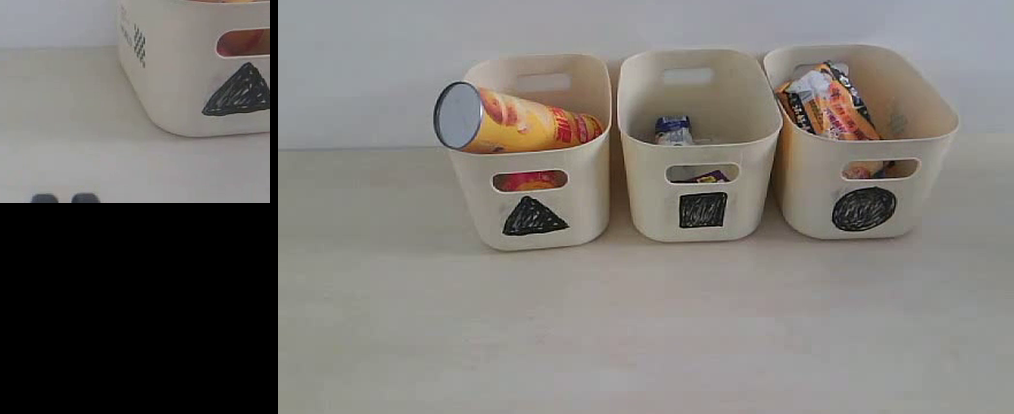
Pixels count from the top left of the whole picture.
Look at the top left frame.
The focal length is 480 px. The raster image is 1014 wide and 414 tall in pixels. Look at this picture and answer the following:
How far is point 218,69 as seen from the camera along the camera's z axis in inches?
17.32

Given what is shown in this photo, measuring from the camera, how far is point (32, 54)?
641 millimetres

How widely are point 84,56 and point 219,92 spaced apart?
24.5 cm

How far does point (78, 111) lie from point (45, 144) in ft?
0.231

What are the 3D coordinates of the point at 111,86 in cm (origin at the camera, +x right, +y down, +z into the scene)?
(-2.8, -1.8, 57.5)

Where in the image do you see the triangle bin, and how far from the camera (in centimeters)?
(240, 91), 45.9 centimeters

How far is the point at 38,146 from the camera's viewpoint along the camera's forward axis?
45.3 centimetres

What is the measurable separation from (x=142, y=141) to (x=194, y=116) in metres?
0.055

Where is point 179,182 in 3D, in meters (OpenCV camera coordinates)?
(0.038, 0.071, 0.425)

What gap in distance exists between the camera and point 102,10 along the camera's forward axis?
635 millimetres

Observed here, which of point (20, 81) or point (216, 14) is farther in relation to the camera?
point (20, 81)

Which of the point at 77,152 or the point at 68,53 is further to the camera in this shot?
the point at 68,53

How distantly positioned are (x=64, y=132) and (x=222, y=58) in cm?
16.8

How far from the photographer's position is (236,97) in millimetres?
463

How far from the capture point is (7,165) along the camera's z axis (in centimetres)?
42.5

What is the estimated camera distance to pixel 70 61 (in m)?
0.630

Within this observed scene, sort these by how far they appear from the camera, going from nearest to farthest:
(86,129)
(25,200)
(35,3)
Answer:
(25,200), (86,129), (35,3)

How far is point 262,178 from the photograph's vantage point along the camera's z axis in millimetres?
442
